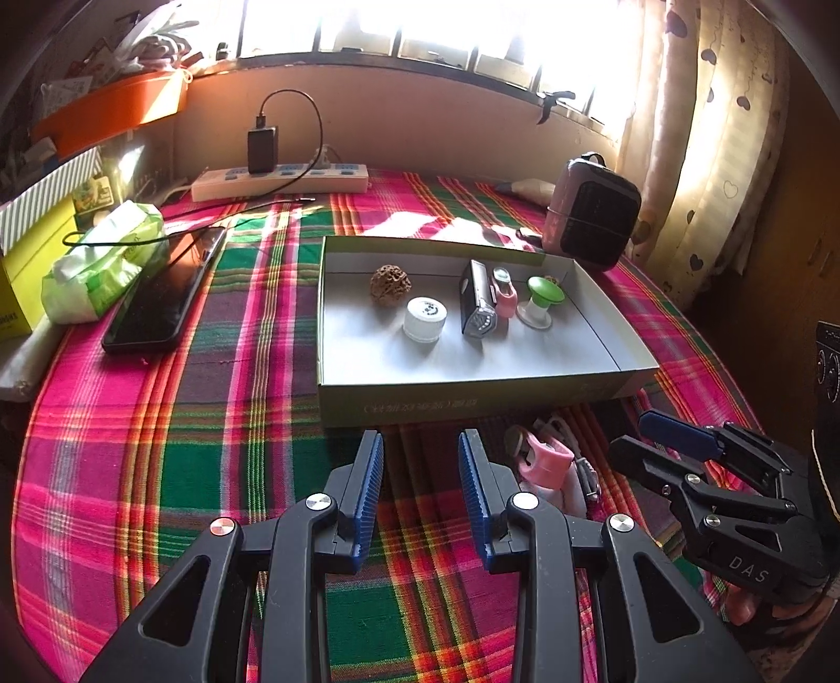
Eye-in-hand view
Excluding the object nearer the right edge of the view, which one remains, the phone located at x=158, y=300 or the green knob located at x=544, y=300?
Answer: the phone
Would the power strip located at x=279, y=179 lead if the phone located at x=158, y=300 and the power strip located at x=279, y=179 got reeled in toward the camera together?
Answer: no
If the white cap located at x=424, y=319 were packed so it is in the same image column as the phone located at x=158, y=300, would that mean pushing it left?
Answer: yes
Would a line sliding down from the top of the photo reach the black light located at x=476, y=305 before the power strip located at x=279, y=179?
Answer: no
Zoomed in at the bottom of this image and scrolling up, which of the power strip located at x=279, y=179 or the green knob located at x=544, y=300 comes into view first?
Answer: the green knob
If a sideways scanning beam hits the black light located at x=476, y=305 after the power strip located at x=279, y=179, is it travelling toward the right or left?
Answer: right
